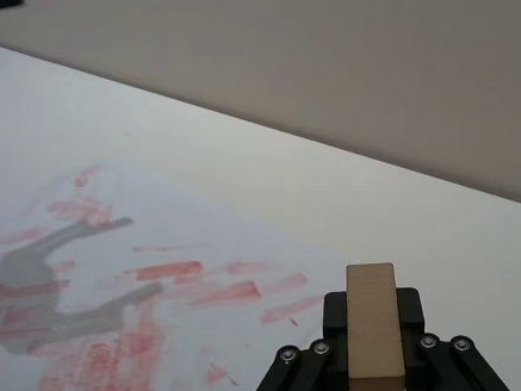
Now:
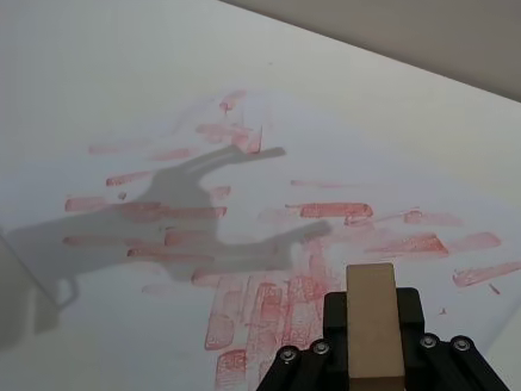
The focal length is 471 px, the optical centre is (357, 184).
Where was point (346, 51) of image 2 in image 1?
[201, 117]
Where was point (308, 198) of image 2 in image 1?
[146, 262]
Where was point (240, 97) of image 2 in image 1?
[95, 172]
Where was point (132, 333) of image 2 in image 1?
out of view
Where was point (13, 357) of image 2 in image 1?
out of view
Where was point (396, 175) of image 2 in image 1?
[228, 232]
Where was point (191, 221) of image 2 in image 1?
[33, 297]
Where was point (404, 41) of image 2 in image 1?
[251, 105]
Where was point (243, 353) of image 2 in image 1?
out of view
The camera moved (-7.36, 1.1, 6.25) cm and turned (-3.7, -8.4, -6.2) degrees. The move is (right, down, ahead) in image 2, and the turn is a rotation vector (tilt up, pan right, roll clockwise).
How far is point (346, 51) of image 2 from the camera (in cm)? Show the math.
Match in image 1: (201, 117)
Lens distortion: small
With the camera's turn undone = (201, 117) rotated by (3.7, 8.4, 6.2) degrees = (283, 76)
Parallax in x = 283 - 346 = -63 px
Pixels from centre = 283 - 357 = -74 px
Depth = (focal length × move right - pixels from centre × move ahead) / parallax = (471 × (-7.36) - (-74) × 6.25) / (-63) = (-3466.56 - (-462.5)) / (-63) = -3004.06 / (-63) = 47.7 cm
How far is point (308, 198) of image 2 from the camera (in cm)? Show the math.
Match in image 1: (146, 262)
Lens distortion: small
With the camera's turn undone = (146, 262) rotated by (3.7, 8.4, 6.2) degrees = (220, 210)
Parallax in x = 220 - 308 = -88 px
Pixels from centre = 220 - 357 = -137 px
Depth = (focal length × move right - pixels from centre × move ahead) / parallax = (471 × (-7.36) - (-137) × 6.25) / (-88) = (-3466.56 - (-856.25)) / (-88) = -2610.31 / (-88) = 29.7 cm
